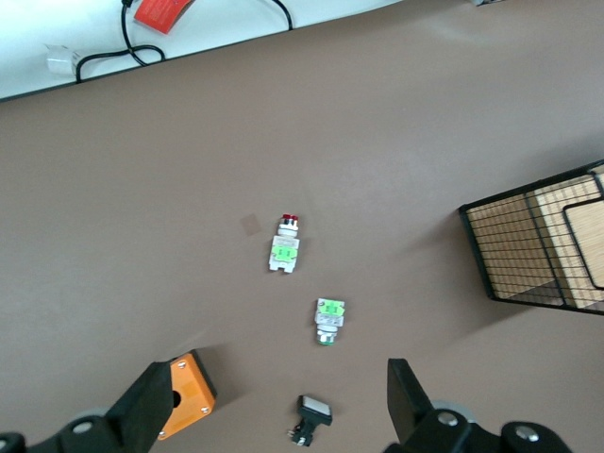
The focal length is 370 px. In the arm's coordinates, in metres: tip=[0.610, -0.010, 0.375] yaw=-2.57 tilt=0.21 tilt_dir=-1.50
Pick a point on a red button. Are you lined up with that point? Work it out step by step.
Red button: at (284, 247)
Where the gripper would land: (273, 296)
Offset right in the image ~ 0.016 m
Offset up in the image ~ 0.072 m
Image right, in the arm's axes = (cos(yaw), sin(yaw)) = (cos(-2.57), sin(-2.57)) = (-0.841, -0.541)
Image up, in the arm's axes = (-sin(yaw), cos(yaw)) = (0.541, -0.841)
Move = offset right * image right + offset up * image up = 0.016 * (-0.841, -0.541) + 0.072 * (0.541, -0.841) = (0.025, -0.069) m
Target = tip + move = (0.610, -0.010) + (0.025, -0.069) = (0.635, -0.079) m
Distance to move = sqrt(0.025**2 + (-0.069)**2) = 0.073 m
Lined up (within 0.02 m)? 0.073 >= 0.02, so no
